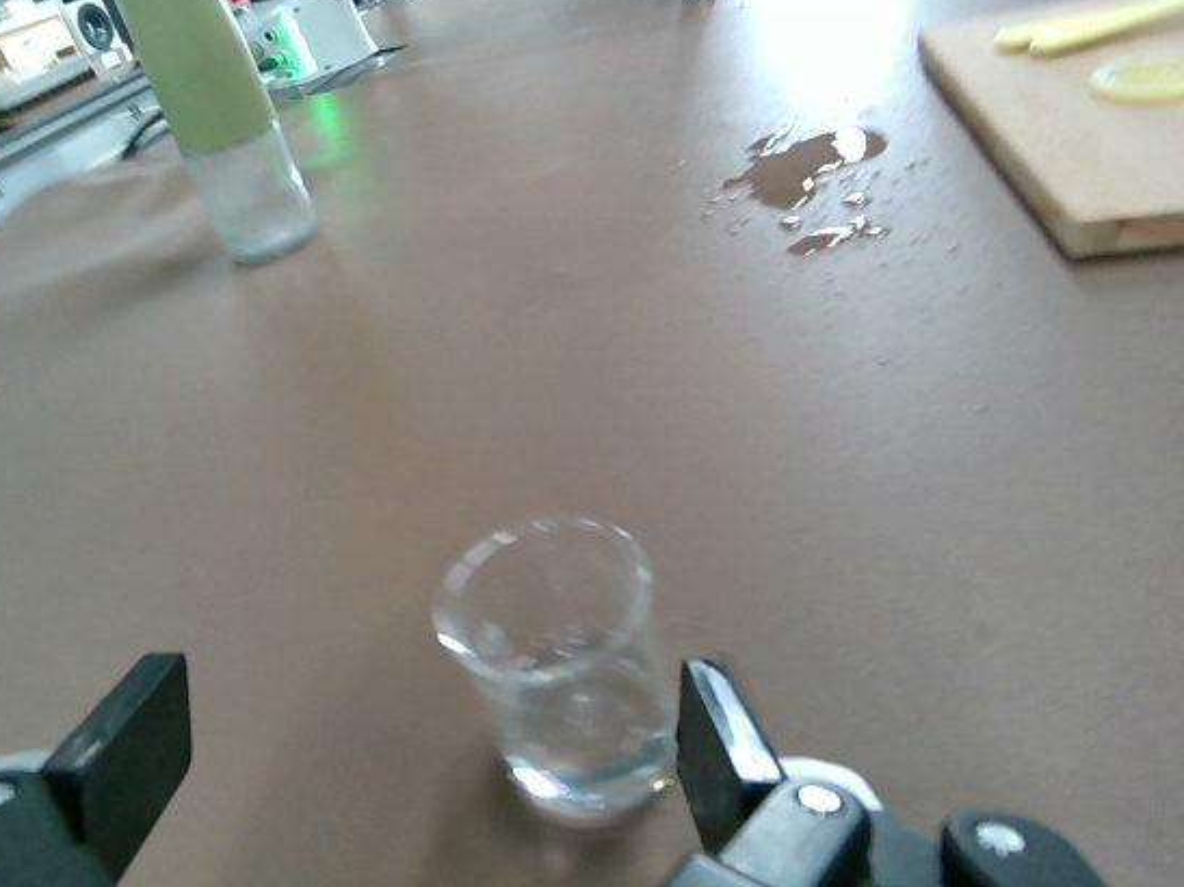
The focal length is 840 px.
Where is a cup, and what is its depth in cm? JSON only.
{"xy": [542, 611], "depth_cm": 24.4}
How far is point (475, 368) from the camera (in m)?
0.397
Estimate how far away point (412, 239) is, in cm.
55.5
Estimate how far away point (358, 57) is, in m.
1.111
